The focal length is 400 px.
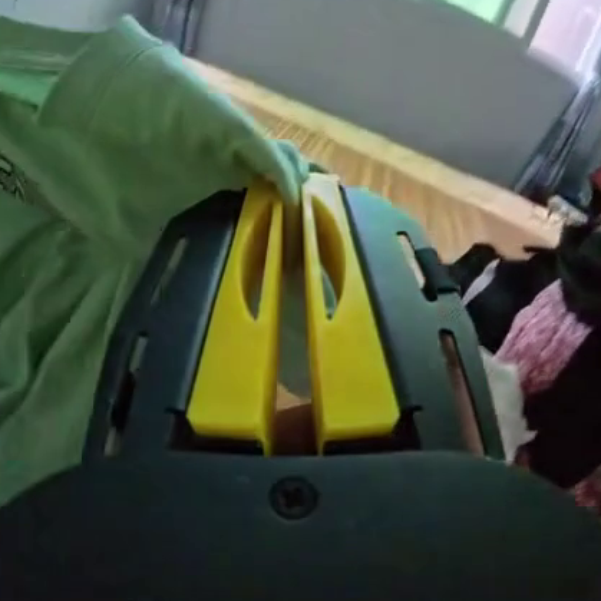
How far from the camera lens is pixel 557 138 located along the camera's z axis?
2142mm

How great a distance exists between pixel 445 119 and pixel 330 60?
0.811 m

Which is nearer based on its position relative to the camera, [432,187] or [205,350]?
[205,350]

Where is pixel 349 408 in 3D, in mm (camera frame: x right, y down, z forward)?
(8, 19, 69)

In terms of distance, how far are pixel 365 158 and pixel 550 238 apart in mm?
855

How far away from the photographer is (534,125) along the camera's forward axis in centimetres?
216.2

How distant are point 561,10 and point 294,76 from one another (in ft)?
5.851

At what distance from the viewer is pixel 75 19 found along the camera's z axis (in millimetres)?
1451

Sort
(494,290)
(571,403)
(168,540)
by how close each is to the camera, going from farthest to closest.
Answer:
(494,290), (571,403), (168,540)

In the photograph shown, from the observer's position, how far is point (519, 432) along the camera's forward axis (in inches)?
25.34

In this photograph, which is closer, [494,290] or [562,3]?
[494,290]

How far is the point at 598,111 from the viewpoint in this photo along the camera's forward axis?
1980 mm

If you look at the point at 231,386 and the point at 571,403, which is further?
the point at 571,403

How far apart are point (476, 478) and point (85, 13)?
7.540ft

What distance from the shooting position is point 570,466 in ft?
1.857

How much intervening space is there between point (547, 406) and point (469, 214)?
1.035 meters

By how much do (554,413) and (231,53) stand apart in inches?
97.61

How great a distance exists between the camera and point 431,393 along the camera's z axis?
0.070 m

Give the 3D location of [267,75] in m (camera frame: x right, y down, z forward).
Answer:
(-0.212, -1.375, 2.224)

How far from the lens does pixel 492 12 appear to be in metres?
1.837

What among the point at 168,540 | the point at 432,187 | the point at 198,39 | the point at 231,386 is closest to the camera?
the point at 168,540

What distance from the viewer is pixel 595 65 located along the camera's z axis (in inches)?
71.26

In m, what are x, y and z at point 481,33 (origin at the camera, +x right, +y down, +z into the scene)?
(1.094, -1.507, 1.874)
